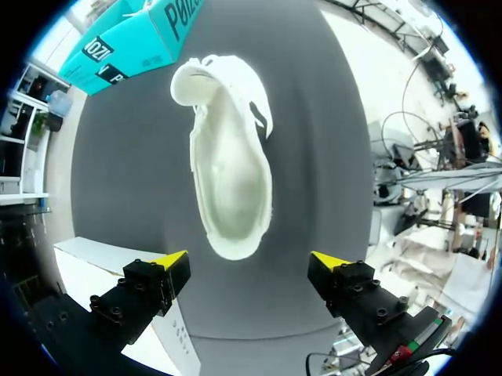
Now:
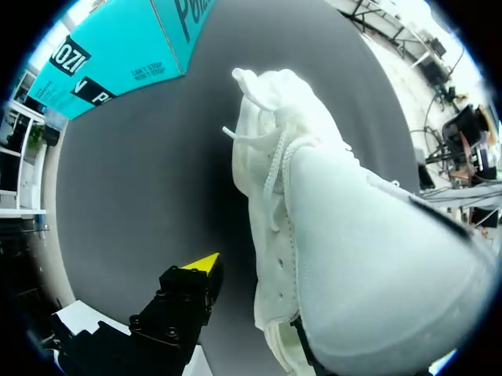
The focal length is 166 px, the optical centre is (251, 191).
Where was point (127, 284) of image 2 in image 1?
[121, 200]
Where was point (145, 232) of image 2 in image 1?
[141, 156]
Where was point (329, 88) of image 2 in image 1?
[273, 63]
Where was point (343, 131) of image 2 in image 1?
[279, 90]
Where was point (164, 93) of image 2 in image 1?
[162, 74]
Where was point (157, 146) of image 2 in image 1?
[155, 105]
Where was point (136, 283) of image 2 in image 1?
[128, 198]
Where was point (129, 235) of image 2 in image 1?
[130, 161]
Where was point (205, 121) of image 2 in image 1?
hidden
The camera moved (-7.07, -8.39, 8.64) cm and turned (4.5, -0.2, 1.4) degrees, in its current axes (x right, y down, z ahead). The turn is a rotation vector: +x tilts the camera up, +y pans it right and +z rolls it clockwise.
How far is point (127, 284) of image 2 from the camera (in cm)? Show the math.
Same point in image 1: (121, 200)
Lens distortion: too large to triangulate
Depth by eye ≈ 14.9 cm
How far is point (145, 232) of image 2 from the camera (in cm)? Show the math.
Same point in image 1: (141, 156)
Lens distortion: too large to triangulate
Depth by eye ≈ 15.7 cm
